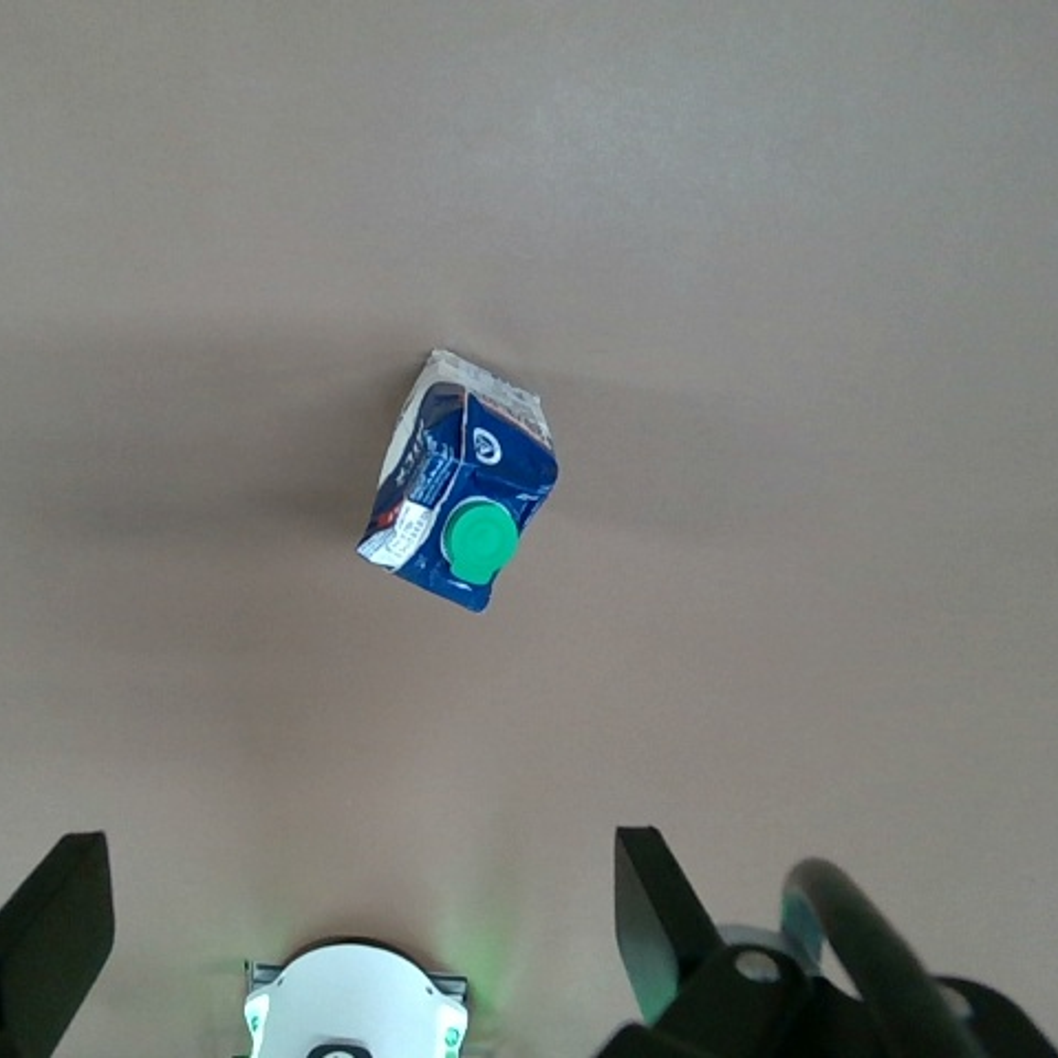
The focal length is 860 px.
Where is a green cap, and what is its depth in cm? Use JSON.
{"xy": [481, 534], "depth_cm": 36.8}
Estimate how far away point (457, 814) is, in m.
0.661
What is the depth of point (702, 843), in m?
0.659
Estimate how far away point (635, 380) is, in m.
0.543
